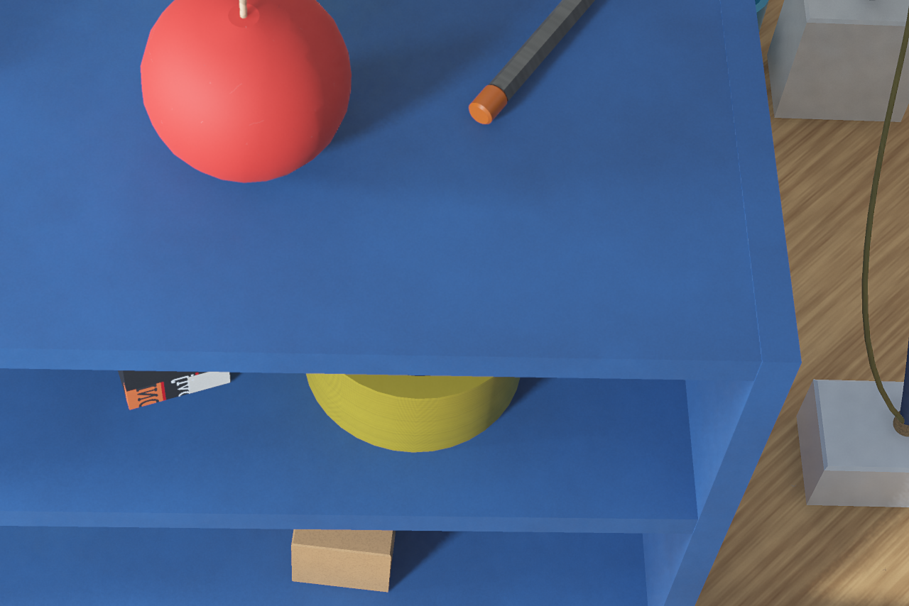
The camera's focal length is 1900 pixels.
pixel (614, 227) vs pixel (865, 420) nearer camera: pixel (614, 227)
Distance (pixel (538, 536), pixel (331, 47)): 34.9 cm
distance pixel (681, 342) to pixel (45, 345): 23.0 cm
z offset pixel (538, 536) from pixel (331, 47): 26.6 cm
distance from camera to pixel (681, 342): 69.7 cm
camera depth of pixel (510, 197): 72.6 cm
viewer distance to pixel (45, 345): 68.0 cm
